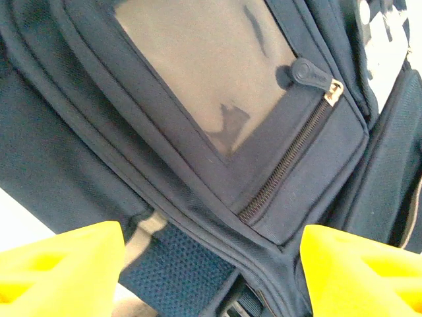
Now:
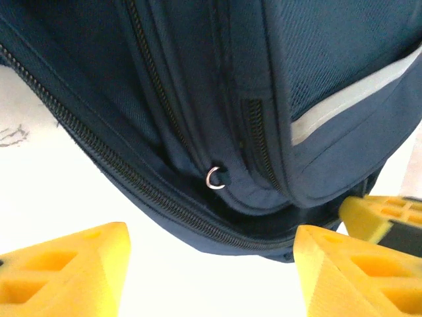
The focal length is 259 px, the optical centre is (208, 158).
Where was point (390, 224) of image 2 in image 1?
out of view
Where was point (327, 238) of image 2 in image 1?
on the gripper
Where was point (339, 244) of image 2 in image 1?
on the gripper
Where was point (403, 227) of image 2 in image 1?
out of view
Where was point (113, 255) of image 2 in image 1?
on the gripper
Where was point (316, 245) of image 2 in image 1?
on the gripper
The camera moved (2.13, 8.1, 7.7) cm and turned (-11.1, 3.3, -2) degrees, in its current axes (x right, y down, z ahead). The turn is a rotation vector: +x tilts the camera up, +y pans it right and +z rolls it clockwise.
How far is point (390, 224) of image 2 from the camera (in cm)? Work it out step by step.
Same point in image 1: out of view, so can't triangulate
Depth ~ 12.0 cm
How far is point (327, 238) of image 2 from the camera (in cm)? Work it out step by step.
Same point in image 1: it moves with the camera, so can't triangulate
Depth ~ 7.9 cm
